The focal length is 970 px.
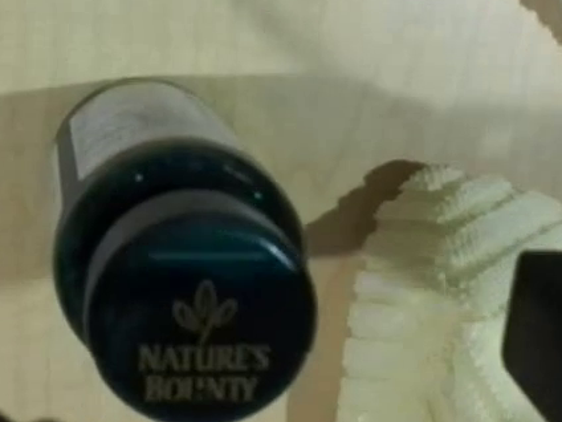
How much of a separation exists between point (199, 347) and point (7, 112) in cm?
11.6

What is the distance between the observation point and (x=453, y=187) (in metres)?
0.27

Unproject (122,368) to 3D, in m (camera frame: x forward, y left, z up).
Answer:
(0.163, 0.027, -0.027)

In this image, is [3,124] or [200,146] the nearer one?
[200,146]

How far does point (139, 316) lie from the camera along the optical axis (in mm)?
161

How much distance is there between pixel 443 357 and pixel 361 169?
58 millimetres

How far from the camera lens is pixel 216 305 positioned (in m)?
0.16

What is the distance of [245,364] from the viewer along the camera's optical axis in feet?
0.55

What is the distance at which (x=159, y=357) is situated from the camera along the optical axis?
0.538 ft

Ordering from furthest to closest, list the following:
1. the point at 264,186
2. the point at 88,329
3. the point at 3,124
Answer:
the point at 3,124
the point at 264,186
the point at 88,329

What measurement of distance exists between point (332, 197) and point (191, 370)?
12.2 centimetres

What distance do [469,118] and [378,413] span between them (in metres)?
0.08

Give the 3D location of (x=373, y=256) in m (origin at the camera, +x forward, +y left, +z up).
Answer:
(0.273, -0.023, -0.012)

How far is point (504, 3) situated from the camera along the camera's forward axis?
0.905 ft

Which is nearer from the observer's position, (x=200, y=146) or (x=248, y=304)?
(x=248, y=304)

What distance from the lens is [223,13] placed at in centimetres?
25.8

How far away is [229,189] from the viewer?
178 mm

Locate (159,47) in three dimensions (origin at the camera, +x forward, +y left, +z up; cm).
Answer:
(25.7, 3.2, 4.4)

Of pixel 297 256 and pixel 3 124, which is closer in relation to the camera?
pixel 297 256

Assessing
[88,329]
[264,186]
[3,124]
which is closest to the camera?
[88,329]

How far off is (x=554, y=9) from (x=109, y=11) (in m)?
0.12

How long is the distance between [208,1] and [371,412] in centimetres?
11.9

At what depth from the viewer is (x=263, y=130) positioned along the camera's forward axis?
0.888 feet
